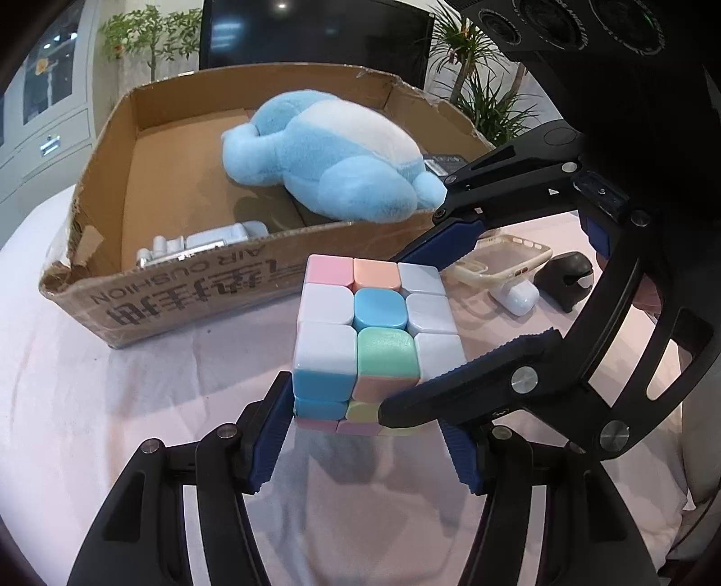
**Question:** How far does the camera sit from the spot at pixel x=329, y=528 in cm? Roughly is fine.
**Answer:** 9

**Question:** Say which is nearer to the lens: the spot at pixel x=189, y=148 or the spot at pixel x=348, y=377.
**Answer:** spot at pixel x=348, y=377

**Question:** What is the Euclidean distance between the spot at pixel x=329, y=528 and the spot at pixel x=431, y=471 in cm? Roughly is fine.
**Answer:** 6

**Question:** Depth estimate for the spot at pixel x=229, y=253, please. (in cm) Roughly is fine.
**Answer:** 12

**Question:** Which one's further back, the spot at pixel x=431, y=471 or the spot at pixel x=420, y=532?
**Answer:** spot at pixel x=431, y=471

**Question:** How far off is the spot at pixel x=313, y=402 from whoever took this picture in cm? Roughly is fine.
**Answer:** 9

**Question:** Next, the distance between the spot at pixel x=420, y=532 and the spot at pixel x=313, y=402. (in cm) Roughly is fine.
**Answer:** 8

